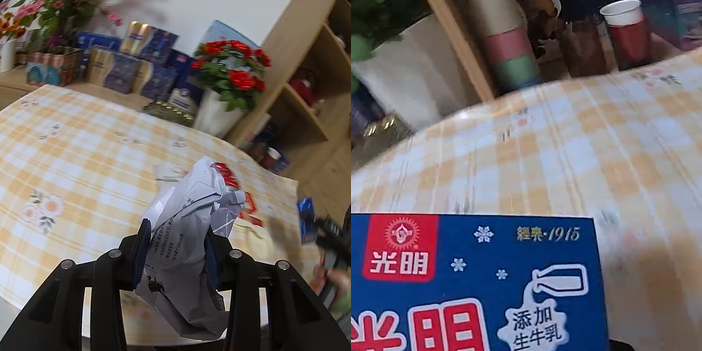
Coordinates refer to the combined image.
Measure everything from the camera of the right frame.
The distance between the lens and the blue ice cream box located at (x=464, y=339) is 7.5 centimetres.
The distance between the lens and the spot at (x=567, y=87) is 44.5 centimetres.
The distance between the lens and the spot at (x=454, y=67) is 47.5 centimetres.
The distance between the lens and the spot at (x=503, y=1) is 41.2 centimetres.
